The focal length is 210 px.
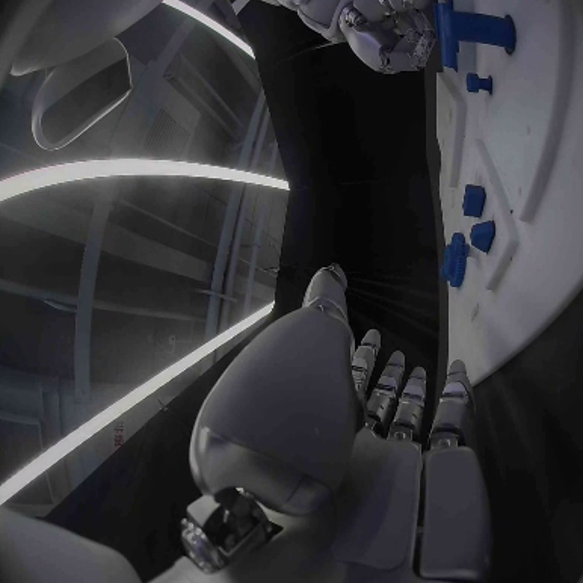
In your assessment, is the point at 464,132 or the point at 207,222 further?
the point at 207,222

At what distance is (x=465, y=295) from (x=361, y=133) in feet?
4.385

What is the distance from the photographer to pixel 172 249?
1.941 metres

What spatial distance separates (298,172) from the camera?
1.716 m

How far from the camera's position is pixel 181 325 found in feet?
6.978

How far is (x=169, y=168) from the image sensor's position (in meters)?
1.255

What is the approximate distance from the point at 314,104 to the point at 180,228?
161.9cm

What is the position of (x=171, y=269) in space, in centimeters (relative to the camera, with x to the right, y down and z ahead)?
(-126.5, -18.9, 195.7)

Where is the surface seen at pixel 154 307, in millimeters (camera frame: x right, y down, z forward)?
(-1407, 119, 1850)

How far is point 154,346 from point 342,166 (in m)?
2.246

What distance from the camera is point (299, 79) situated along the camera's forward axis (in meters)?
1.060

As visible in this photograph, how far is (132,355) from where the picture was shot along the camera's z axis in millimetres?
1654

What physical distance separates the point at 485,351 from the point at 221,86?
301.9 cm

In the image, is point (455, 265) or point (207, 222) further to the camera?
point (207, 222)

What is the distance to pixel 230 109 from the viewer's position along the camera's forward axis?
7.212 ft

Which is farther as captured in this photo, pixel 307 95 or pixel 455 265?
pixel 307 95

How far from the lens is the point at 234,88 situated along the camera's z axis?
2.158 meters
